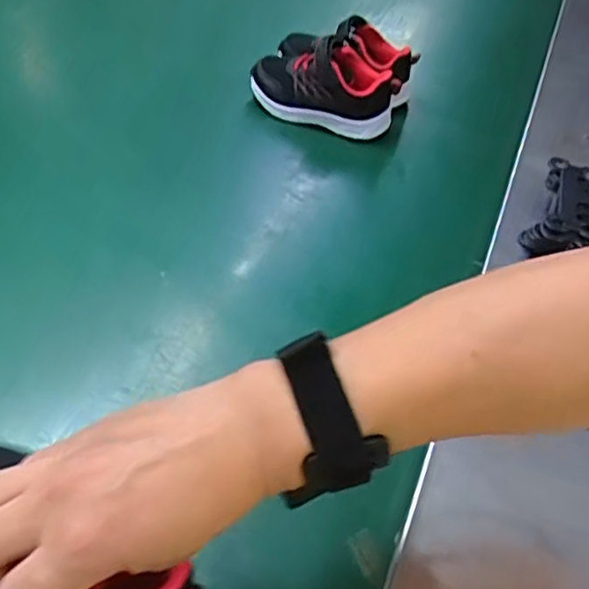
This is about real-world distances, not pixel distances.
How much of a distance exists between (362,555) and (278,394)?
0.145m

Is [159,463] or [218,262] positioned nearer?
[159,463]

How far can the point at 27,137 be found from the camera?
608 millimetres

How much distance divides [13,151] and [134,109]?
0.402 feet

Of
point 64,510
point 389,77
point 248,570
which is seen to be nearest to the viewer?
point 64,510

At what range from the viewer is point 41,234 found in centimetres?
52.7

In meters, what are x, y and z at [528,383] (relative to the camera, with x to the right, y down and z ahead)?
(0.091, 0.035, 0.254)

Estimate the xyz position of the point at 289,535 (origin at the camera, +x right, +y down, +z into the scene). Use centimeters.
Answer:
(-0.3, 13.2, 35.6)

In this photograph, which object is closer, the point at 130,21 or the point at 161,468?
the point at 161,468

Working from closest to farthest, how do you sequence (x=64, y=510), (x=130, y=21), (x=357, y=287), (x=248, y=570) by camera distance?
(x=64, y=510)
(x=248, y=570)
(x=357, y=287)
(x=130, y=21)

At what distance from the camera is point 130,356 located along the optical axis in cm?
45.5

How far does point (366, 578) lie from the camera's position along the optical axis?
0.351 meters

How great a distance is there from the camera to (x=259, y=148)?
0.657 meters

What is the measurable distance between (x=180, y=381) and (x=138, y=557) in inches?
7.85

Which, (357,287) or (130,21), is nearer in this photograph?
(357,287)

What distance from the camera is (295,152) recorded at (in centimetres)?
65.8

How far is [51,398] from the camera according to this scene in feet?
1.402

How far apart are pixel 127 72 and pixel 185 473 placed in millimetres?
532

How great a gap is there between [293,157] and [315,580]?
1.377 ft

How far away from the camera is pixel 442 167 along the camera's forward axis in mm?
708

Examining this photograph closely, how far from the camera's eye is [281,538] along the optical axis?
1.167 ft

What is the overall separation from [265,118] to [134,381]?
1.182ft

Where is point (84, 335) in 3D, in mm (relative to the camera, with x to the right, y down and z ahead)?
(-148, 29, 459)
